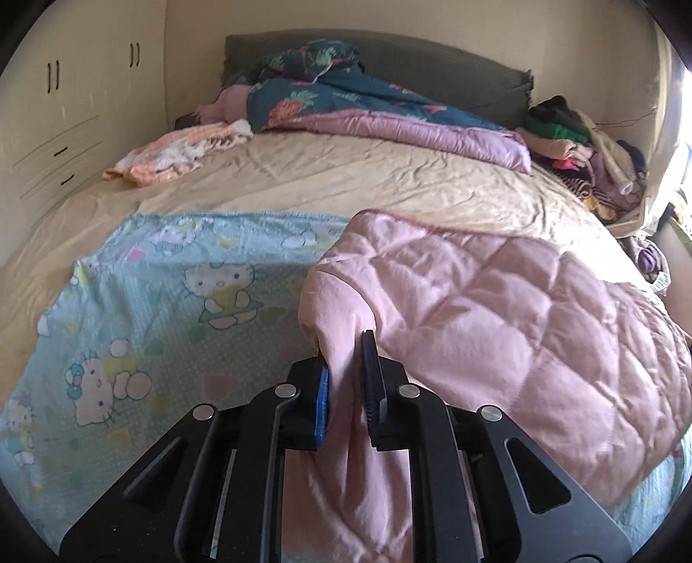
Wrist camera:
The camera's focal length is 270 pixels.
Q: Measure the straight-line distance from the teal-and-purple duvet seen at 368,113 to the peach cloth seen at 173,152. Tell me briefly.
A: Around 683 mm, point to point.
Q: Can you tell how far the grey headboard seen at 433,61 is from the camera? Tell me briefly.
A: It's 1227 mm away.
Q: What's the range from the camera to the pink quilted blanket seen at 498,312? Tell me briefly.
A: Depth: 157 mm.
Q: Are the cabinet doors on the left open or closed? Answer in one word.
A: Closed
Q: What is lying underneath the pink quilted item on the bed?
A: A light-blue sheet with a cartoon-cat print is underneath it.
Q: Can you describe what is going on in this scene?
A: A black two-fingered gripper is holding a pink quilted item above a bed in a bedroom. The bed has a beige cover with a light-blue cartoon-cat sheet on top, and a teal and purple duvet is bunched up by the grey headboard. Pale cabinets stand on the left, and a pile of clothes sits on the right.
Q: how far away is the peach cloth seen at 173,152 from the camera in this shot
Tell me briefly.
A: About 605 mm.
